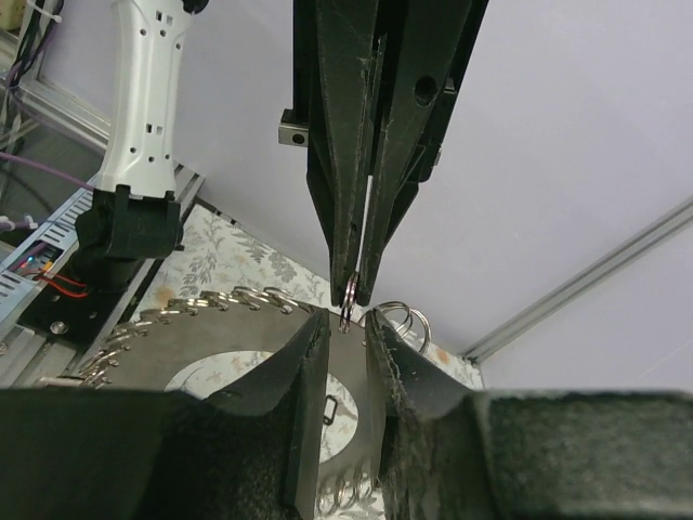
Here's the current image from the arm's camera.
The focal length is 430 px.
| less depth (the spot at pixel (240, 200) vs the spot at pixel (382, 91)) | The spot at pixel (382, 91). |
| measured depth of the spot at pixel (217, 29) | 61.3 cm. |
| Euclidean the spot at pixel (82, 111)–the spot at pixel (492, 367) | 95.0 cm. |
| measured depth of the spot at pixel (469, 247) | 84.0 cm. |
